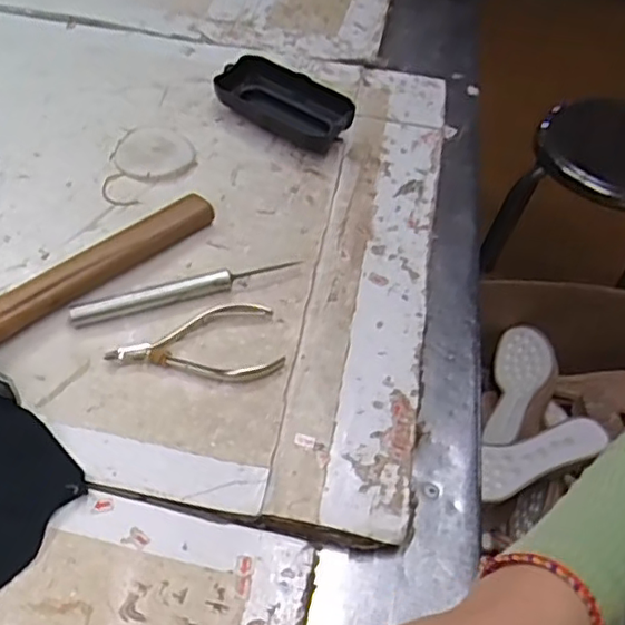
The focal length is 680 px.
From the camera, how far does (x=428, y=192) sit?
1.713 ft

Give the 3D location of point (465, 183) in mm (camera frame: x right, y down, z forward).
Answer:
(121, -102, 564)

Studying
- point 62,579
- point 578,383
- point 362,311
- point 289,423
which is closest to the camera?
point 62,579

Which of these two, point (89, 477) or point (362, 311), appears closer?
point (89, 477)

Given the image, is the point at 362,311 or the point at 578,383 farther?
the point at 578,383

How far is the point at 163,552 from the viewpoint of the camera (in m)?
0.32

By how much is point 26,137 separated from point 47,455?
28.1cm

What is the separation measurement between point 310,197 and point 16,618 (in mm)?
332

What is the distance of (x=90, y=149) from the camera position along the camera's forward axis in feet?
1.69

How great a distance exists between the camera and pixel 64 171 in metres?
0.49

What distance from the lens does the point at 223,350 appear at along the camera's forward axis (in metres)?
0.40

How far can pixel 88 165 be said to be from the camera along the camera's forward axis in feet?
1.65

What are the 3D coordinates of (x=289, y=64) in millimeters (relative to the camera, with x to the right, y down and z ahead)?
(-22, -220, 620)

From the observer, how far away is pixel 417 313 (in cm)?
44.2

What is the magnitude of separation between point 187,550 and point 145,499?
0.04 m

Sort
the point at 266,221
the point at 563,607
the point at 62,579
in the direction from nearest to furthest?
the point at 563,607
the point at 62,579
the point at 266,221

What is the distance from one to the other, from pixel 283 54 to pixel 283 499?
433mm

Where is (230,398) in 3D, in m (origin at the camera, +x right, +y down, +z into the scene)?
(-0.047, 0.049, 0.384)

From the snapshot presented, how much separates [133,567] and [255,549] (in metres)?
0.06

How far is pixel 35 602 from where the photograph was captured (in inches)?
11.63

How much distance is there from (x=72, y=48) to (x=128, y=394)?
37.4 centimetres

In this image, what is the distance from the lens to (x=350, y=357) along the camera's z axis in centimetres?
41.3

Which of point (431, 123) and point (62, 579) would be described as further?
point (431, 123)
